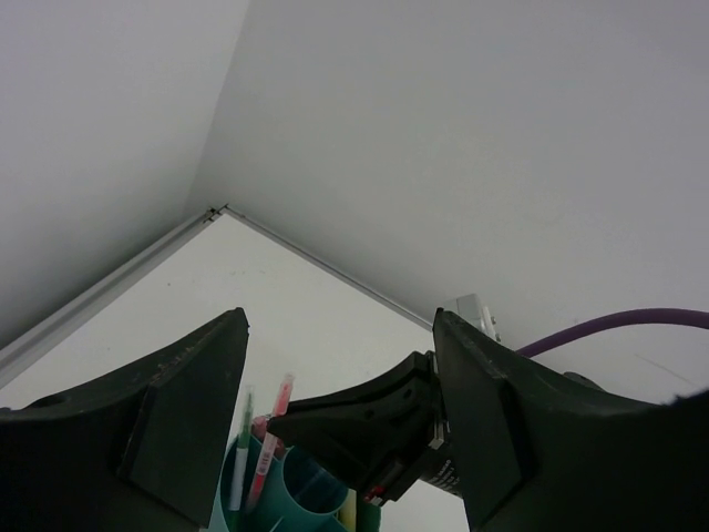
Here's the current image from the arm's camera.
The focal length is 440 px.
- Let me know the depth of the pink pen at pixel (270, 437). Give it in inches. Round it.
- 13 in
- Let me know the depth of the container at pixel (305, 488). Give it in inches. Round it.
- 14 in
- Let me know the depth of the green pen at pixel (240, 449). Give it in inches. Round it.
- 14 in
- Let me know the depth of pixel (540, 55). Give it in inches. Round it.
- 24 in
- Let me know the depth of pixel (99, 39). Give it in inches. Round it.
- 17 in
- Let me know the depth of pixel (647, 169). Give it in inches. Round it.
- 26 in
